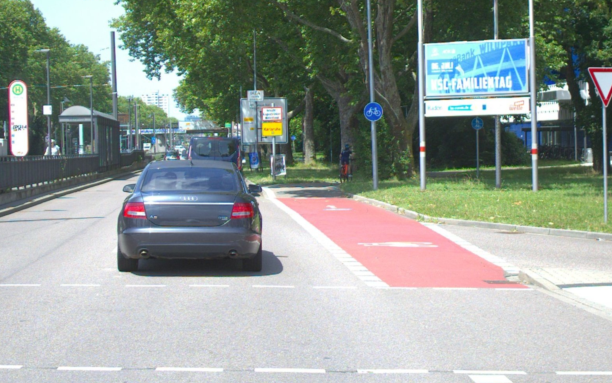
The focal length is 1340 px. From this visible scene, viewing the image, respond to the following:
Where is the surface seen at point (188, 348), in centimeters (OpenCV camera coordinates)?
(-91, 120, 1039)

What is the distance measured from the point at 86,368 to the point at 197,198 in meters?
6.38

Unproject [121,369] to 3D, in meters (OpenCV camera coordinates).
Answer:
(-1.29, 1.23, 9.38)

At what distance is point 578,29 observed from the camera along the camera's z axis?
6273 centimetres

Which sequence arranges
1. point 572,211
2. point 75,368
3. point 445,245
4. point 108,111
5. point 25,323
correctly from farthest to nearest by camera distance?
point 108,111, point 572,211, point 445,245, point 25,323, point 75,368

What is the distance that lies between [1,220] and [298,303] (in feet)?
49.0

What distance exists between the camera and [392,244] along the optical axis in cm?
2211

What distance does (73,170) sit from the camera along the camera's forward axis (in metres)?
48.1

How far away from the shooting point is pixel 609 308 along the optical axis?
13624 millimetres

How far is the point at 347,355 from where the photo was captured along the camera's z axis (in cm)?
1027

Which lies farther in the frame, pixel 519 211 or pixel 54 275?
pixel 519 211

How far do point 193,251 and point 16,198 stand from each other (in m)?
19.1

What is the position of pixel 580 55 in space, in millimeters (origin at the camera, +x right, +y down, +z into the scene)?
(12651, -6249, 62047)

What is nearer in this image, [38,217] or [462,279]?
[462,279]

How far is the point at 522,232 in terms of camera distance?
25060mm

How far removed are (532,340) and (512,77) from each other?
27714 mm

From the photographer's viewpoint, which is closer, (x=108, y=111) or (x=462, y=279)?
(x=462, y=279)

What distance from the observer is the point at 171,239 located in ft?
52.2

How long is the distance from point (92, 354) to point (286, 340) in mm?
1725

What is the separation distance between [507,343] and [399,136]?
3851 cm

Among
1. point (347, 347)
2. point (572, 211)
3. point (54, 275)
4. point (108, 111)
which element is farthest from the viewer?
point (108, 111)

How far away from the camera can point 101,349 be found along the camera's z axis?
1037 centimetres

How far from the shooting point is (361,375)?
9463mm
